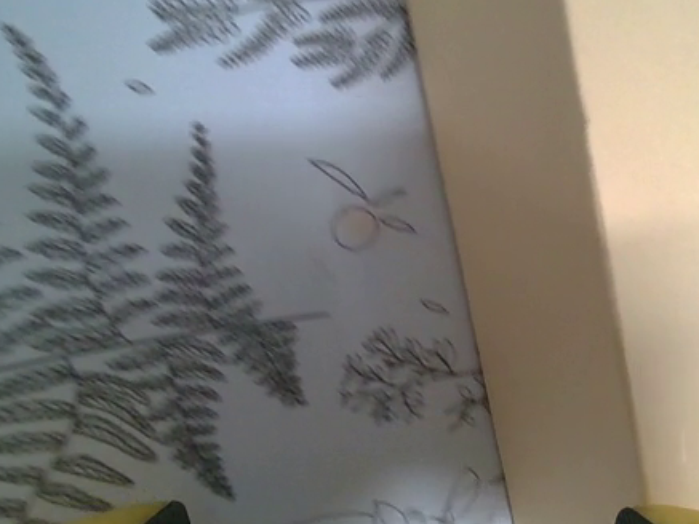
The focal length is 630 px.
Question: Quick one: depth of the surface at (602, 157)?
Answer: about 8.2 centimeters

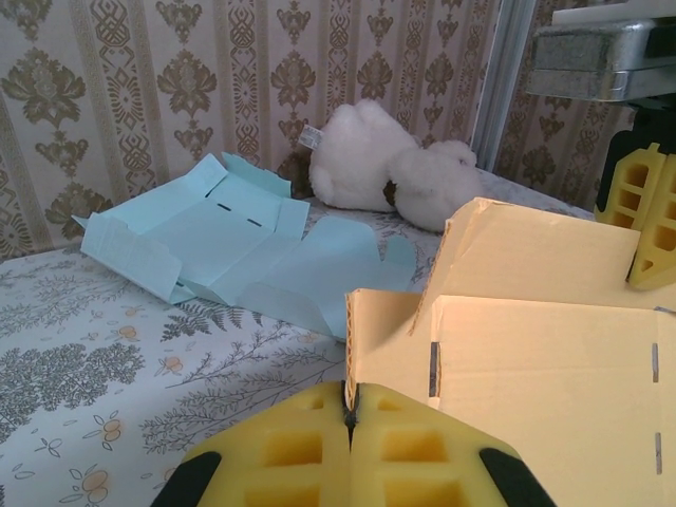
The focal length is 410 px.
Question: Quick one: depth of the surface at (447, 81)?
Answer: about 71.9 centimeters

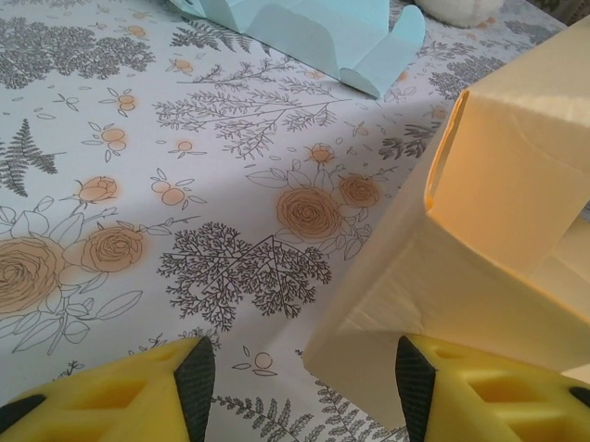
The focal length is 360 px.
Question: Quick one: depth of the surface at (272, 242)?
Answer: about 19.8 centimeters

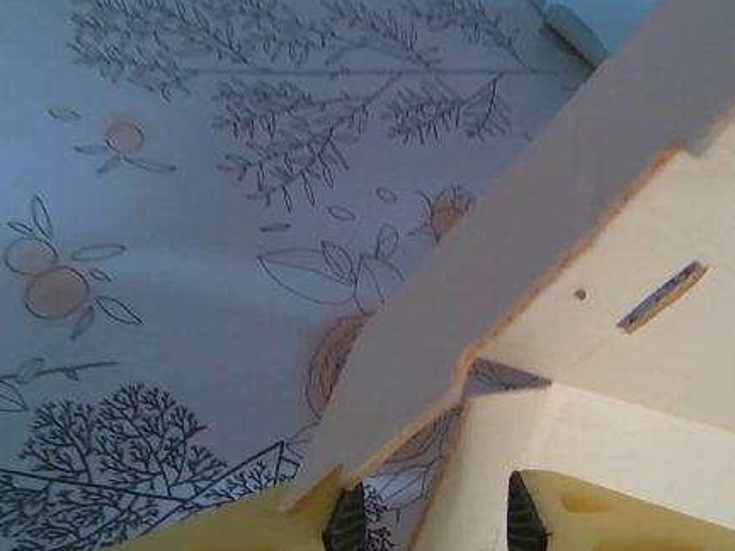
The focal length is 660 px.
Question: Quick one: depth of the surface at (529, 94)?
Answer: about 22.4 centimeters

